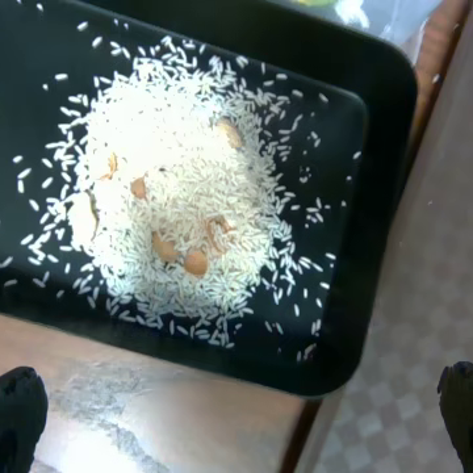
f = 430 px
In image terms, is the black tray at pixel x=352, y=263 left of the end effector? No
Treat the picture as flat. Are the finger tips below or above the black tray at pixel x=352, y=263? Below
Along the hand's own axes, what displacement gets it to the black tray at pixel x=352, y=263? 6.2 cm to the right / 4.3 cm down / 13.3 cm forward
